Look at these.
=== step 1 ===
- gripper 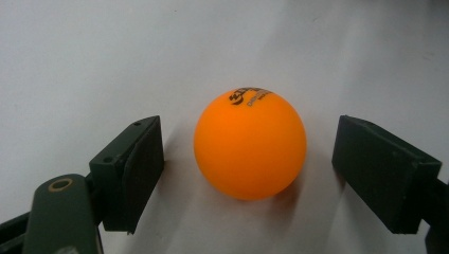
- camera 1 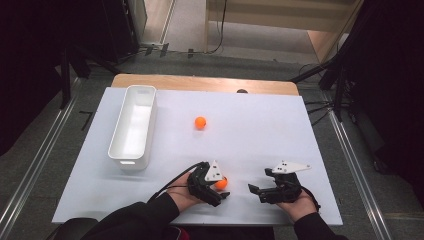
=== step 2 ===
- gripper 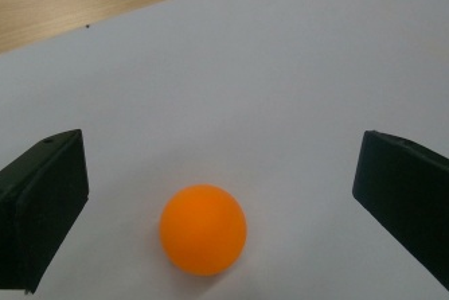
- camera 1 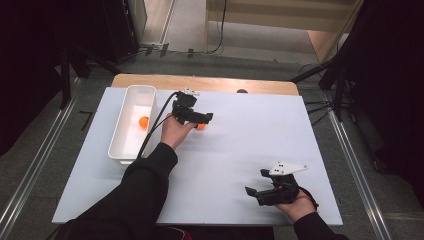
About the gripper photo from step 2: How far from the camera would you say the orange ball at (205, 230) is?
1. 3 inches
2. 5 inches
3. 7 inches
2
